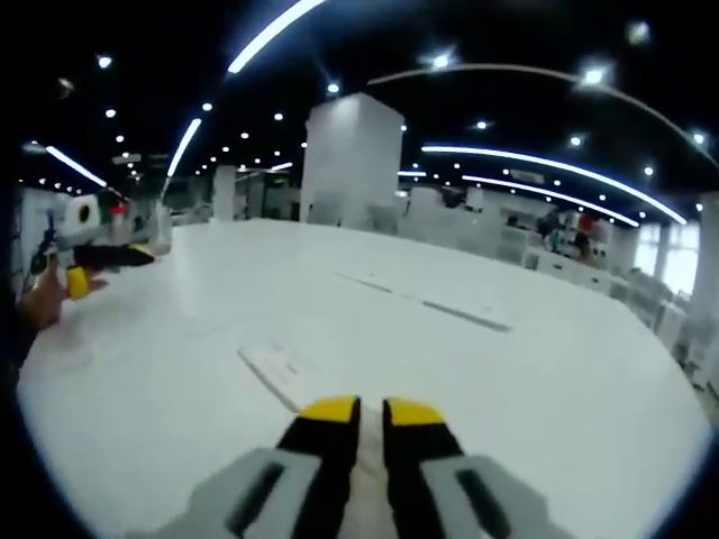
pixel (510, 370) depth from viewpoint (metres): 0.18
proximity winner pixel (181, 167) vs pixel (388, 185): pixel (388, 185)
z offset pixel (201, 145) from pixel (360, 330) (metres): 3.48
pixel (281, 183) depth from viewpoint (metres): 4.76
